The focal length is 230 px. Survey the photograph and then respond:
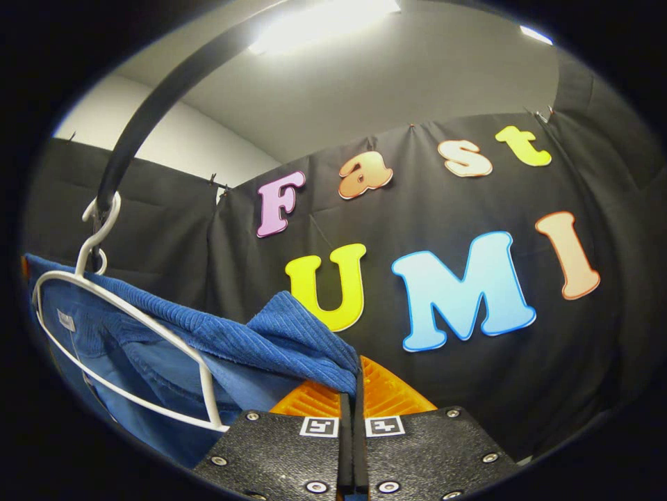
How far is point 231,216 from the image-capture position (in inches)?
43.95

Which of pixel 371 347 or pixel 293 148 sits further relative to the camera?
pixel 293 148

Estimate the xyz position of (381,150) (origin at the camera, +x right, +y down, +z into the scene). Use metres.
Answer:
(0.197, -0.485, 0.840)

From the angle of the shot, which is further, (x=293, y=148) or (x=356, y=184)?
(x=293, y=148)

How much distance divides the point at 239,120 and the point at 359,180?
2.014m

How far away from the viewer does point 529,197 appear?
0.469m

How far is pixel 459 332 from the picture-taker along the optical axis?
45.6 centimetres

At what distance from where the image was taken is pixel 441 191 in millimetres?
638

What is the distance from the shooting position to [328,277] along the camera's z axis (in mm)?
757

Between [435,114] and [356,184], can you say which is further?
[435,114]

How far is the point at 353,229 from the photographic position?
2.563 ft

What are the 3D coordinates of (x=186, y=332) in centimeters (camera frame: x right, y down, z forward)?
(-9.8, 5.9, 11.2)

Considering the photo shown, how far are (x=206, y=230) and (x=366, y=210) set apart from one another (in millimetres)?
927

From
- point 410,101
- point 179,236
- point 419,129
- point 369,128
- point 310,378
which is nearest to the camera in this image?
point 310,378

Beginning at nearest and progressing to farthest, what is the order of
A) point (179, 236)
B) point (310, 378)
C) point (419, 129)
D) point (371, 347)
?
1. point (310, 378)
2. point (371, 347)
3. point (419, 129)
4. point (179, 236)

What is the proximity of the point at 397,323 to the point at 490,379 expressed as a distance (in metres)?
0.330

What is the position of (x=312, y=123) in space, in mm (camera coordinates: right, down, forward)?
(-265, -1584, 2058)

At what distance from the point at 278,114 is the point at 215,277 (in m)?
1.994

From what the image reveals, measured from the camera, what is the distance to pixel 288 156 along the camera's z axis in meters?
2.596

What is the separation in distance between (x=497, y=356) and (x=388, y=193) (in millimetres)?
686

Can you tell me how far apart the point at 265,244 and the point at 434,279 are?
2.390ft

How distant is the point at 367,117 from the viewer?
6.507ft

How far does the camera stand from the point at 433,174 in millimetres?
675
